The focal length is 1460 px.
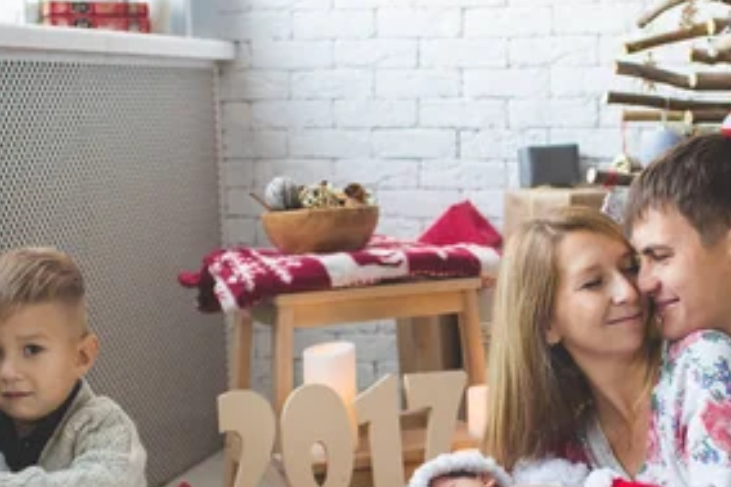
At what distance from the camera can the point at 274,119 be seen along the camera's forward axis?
4071mm

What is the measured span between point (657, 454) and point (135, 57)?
199 cm

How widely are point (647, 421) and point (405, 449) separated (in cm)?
85

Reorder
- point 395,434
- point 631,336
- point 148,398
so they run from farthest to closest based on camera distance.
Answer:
point 148,398 > point 395,434 > point 631,336

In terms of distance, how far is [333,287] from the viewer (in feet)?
9.44

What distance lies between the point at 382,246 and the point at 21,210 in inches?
29.1

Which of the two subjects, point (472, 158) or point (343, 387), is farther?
point (472, 158)

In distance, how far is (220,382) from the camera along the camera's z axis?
4.11 metres

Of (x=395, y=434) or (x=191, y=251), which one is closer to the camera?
(x=395, y=434)

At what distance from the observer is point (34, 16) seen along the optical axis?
11.5 feet

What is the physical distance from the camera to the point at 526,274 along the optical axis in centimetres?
215

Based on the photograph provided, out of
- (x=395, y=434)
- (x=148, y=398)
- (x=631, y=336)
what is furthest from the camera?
(x=148, y=398)

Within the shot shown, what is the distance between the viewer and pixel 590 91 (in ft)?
12.3

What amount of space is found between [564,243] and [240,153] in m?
2.10

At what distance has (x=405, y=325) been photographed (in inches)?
140

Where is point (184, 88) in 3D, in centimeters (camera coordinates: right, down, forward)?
(-47, -40, 389)

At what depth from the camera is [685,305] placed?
1.93 meters

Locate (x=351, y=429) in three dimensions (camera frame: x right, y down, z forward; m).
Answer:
(-0.03, 0.33, 2.63)

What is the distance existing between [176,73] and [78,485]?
1935 mm

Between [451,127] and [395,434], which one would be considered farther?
[451,127]

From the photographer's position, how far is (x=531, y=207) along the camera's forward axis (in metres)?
3.34

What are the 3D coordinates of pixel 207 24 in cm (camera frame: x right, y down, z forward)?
(-43, -59, 406)

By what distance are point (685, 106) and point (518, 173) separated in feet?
3.10
